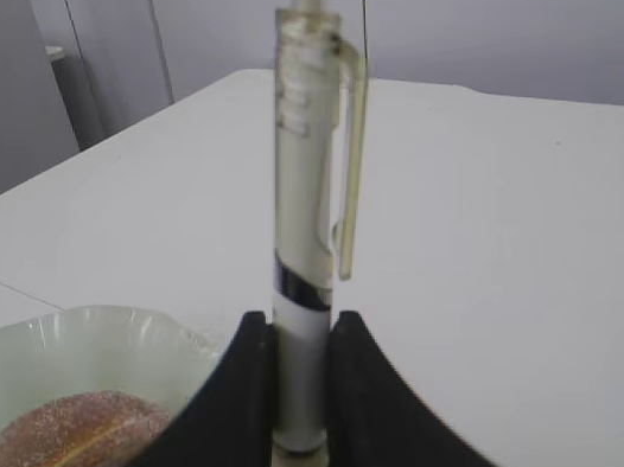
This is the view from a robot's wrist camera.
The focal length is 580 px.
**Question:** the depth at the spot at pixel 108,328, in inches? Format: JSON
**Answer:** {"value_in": 15.9}

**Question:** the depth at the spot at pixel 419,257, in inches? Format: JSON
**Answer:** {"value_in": 20.0}

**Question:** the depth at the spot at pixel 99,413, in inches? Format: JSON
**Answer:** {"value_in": 12.8}

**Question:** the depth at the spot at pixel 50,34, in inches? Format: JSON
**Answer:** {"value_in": 58.2}

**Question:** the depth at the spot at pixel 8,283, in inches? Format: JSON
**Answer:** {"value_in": 21.6}

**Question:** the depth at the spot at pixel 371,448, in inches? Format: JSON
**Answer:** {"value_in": 2.9}

